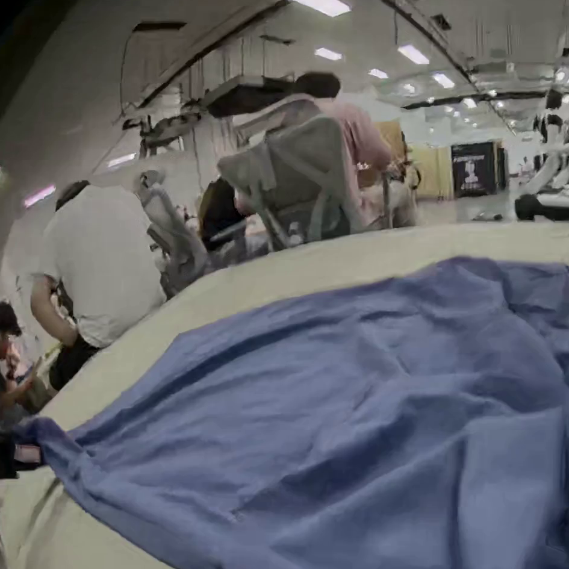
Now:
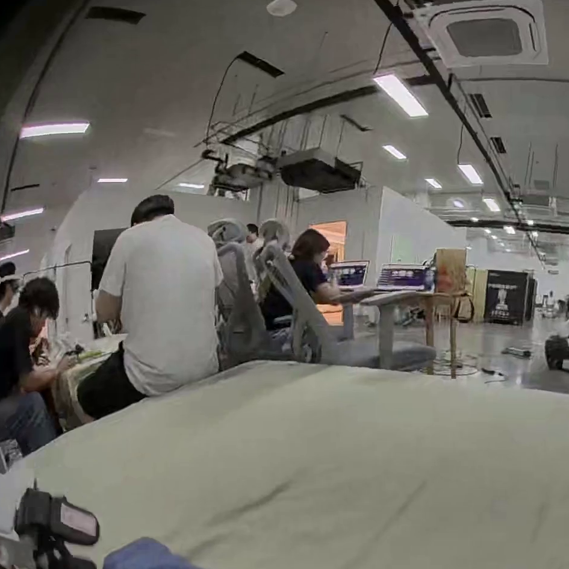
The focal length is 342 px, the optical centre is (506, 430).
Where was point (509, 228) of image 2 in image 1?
[468, 101]
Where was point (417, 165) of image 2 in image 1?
[356, 60]
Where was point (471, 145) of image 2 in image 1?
[409, 28]
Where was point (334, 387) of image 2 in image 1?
[262, 270]
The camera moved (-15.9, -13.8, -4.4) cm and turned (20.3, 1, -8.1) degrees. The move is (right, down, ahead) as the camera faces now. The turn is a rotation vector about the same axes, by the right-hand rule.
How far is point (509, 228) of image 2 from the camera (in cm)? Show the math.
In image 1: (468, 101)
Lens distortion: too large to triangulate
Depth ≈ 705.0 cm
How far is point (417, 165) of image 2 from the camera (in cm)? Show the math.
In image 1: (356, 60)
Lens distortion: too large to triangulate
Depth ≈ 615.4 cm
